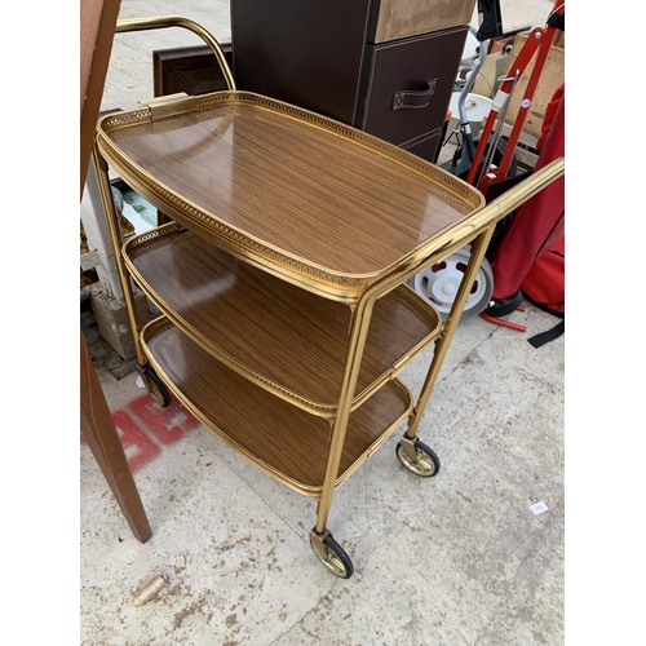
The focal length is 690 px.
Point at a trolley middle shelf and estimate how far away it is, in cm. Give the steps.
Pixel: (274, 321)
Endpoints: (124, 259), (403, 364)
Size in pixels = sqrt((403 - 124)^2 + (364 - 259)^2) = 298 px
True size: about 53.3 cm
Depth = focal length * true size / size in pixels = 690 * 53.3 / 298 = 123.4 cm
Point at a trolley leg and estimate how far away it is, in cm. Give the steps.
Pixel: (336, 443)
Endpoints: (326, 565), (362, 299)
Size in pixels = sqrt((362 - 326)^2 + (565 - 299)^2) = 268 px
True size: about 44.0 cm
Depth = focal length * true size / size in pixels = 690 * 44.0 / 268 = 113.3 cm
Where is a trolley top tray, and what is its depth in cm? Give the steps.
Pixel: (283, 185)
Endpoints: (97, 135), (461, 220)
Size in pixels = sqrt((461 - 97)^2 + (220 - 135)^2) = 374 px
True size: about 58.2 cm
Depth = focal length * true size / size in pixels = 690 * 58.2 / 374 = 107.4 cm
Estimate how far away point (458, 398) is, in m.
1.676
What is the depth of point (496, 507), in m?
1.454
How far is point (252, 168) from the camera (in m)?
1.098
